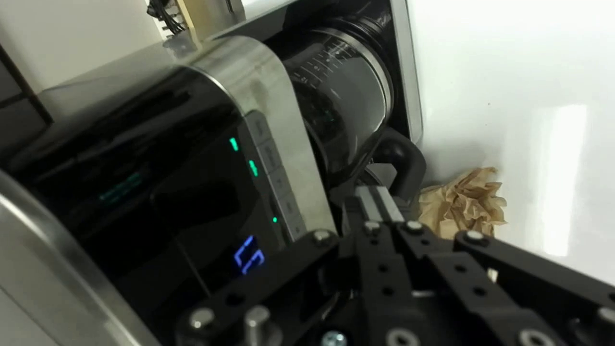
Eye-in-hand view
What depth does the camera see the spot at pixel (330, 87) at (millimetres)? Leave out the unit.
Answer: 269
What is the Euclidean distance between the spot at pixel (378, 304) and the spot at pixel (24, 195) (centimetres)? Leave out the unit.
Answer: 10.1
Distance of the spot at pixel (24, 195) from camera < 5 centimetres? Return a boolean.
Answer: false
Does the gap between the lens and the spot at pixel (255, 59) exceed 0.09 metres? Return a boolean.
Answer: true
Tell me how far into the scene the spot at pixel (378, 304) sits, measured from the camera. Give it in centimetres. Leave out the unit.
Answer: 8.4
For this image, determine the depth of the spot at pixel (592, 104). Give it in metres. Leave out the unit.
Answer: 0.346
